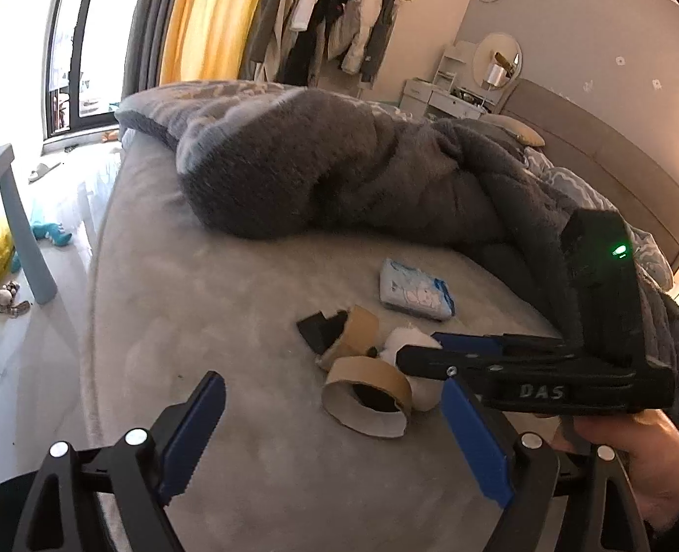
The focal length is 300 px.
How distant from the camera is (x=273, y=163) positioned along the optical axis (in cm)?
21.5

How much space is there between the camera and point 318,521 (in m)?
0.110

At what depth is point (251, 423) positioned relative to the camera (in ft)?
0.468

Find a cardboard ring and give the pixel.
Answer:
(366, 396)

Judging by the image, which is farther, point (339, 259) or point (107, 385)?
point (339, 259)

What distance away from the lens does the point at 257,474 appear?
0.401 feet

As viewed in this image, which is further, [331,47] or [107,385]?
[331,47]

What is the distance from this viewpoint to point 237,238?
0.875ft

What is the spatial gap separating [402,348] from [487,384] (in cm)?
6.2

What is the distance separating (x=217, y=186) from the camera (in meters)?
0.214

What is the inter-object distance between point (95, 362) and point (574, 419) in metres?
0.300

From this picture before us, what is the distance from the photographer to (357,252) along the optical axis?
1.035ft

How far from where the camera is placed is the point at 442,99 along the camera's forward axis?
183.6cm

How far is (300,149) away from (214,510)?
0.796 feet

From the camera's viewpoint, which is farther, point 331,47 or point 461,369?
point 331,47

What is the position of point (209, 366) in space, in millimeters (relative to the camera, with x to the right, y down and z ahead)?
(-77, 53, 161)

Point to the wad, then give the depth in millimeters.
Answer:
(420, 394), 165 millimeters

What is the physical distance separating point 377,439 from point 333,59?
2.160 meters

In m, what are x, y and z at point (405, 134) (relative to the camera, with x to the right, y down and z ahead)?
(0.078, -0.167, 0.324)
